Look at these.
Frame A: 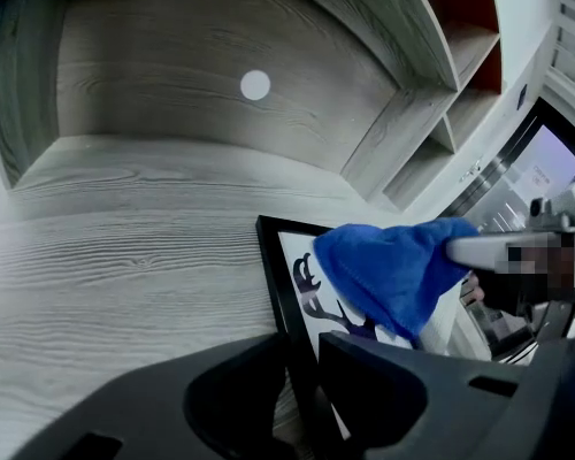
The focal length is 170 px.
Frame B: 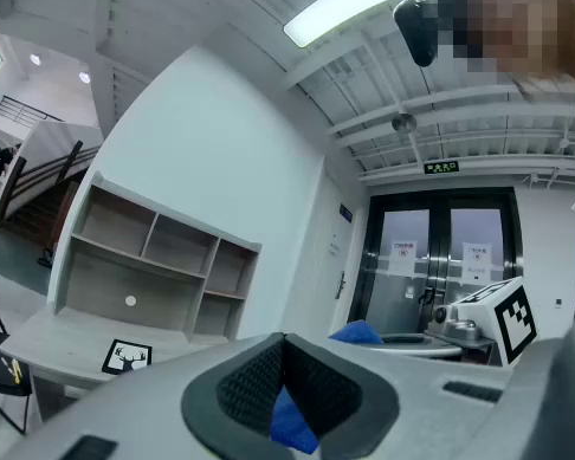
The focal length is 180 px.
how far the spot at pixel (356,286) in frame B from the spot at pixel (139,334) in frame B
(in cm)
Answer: Estimated: 234.1cm.
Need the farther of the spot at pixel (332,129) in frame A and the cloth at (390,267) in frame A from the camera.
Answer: That's the spot at pixel (332,129) in frame A.
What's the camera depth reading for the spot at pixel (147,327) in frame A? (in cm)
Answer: 7.7cm, roughly.
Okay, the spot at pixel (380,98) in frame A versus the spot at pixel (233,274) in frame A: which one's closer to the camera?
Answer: The spot at pixel (233,274) in frame A is closer.
